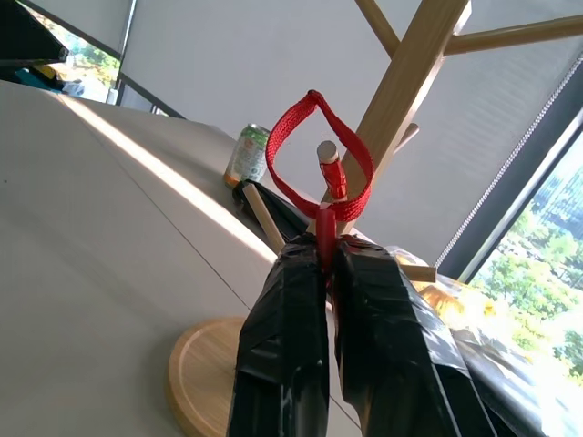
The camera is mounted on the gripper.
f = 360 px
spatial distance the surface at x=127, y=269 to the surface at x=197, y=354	108 mm
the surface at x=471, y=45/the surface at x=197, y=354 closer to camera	the surface at x=471, y=45
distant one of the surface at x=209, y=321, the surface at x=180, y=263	the surface at x=180, y=263
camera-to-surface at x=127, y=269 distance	310 mm
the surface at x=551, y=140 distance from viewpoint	707 mm
